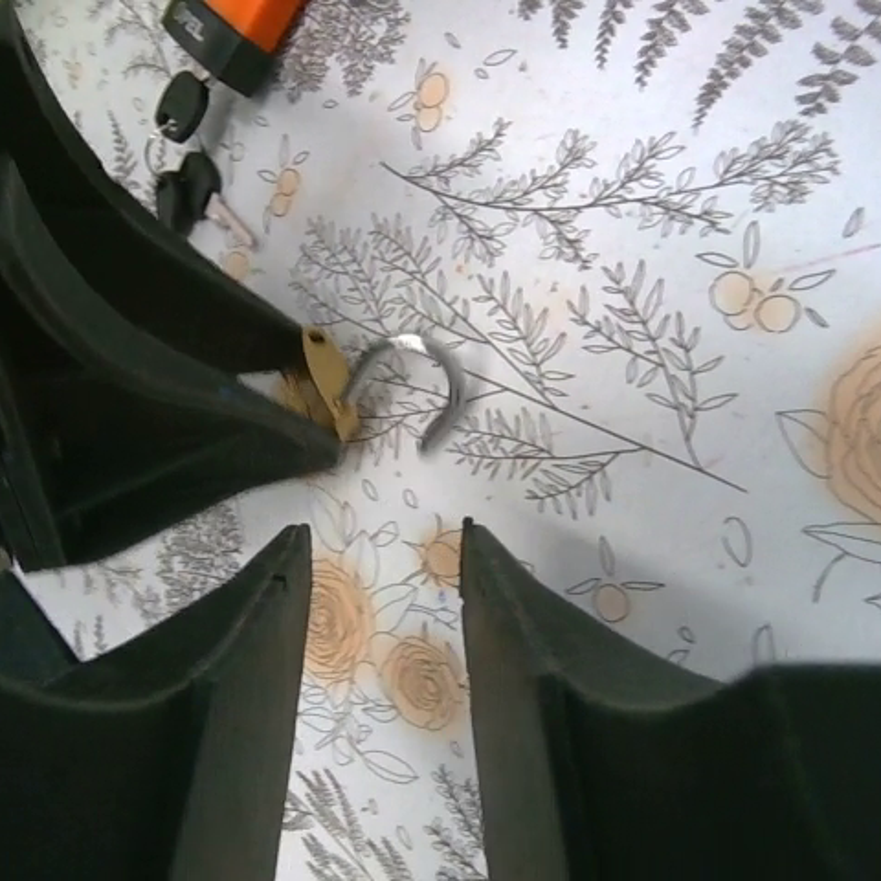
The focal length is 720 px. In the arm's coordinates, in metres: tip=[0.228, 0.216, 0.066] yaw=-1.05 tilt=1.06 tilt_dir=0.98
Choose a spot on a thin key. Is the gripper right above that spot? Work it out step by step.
Thin key: pixel (180, 109)
Spot straight below the gripper: (513, 524)
Gap right in the image ≈ -0.120 m
Gap up in the image ≈ 0.141 m
Image right, in the arm's axes = (cos(yaw), sin(yaw)) = (cos(-1.05), sin(-1.05)) = (0.498, -0.867)
Image up, in the arm's axes = (-sin(yaw), cos(yaw)) = (0.867, 0.498)
Move = gap right × image right + gap up × image up = -0.120 × (0.498, -0.867) + 0.141 × (0.867, 0.498) = (0.062, 0.174) m
New position = tip + move = (0.228, 0.216) + (0.062, 0.174) = (0.290, 0.390) m
Distance to move = √(0.062² + 0.174²) = 0.185 m
Lined up (within 0.02 m)? 0.185 ≥ 0.02, so no
